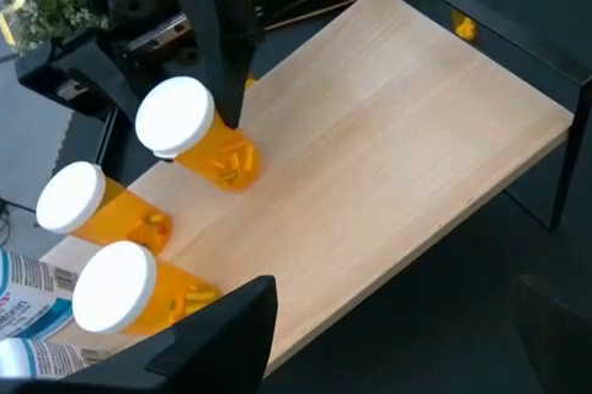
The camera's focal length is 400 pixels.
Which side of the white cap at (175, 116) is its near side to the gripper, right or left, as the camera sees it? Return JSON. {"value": "right"}
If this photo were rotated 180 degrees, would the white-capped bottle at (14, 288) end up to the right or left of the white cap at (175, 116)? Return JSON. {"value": "right"}
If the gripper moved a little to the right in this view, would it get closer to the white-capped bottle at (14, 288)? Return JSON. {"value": "no"}
